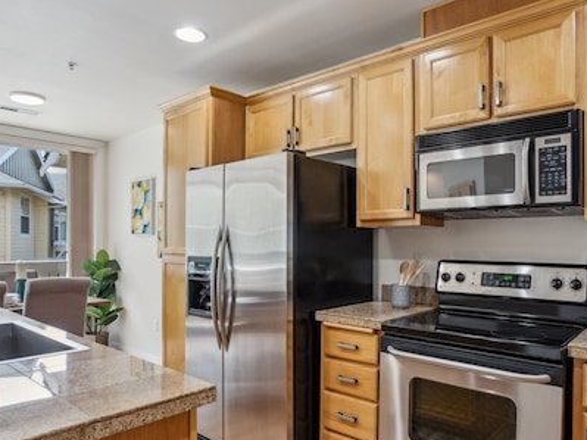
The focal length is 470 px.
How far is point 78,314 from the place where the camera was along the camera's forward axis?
140 inches

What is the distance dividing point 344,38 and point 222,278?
1.54 m

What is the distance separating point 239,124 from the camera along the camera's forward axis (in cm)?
320

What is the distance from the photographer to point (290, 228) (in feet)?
7.63

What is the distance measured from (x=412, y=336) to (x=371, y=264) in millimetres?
913

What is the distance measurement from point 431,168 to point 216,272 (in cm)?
129

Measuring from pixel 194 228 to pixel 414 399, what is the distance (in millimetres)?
1607

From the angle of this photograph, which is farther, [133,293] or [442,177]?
[133,293]

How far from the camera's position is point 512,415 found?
1.66 meters

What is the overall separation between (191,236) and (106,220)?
10.5ft

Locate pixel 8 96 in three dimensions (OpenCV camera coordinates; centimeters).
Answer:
(-229, -98, 406)

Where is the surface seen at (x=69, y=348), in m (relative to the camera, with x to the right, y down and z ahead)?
(-0.72, 0.42, 1.56)

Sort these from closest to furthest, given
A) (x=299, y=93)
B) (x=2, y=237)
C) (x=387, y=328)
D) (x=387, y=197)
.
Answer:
(x=387, y=328), (x=387, y=197), (x=299, y=93), (x=2, y=237)

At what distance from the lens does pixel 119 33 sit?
2823 millimetres

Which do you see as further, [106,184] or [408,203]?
[106,184]

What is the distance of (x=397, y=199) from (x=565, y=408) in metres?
1.20

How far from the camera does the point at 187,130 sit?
3252 millimetres

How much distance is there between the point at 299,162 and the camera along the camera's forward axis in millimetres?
2376

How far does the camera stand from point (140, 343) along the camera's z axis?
5.04 meters

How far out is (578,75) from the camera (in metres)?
1.85

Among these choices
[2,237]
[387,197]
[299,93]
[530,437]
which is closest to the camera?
[530,437]

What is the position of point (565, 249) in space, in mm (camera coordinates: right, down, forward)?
(1295, 140, 2156)
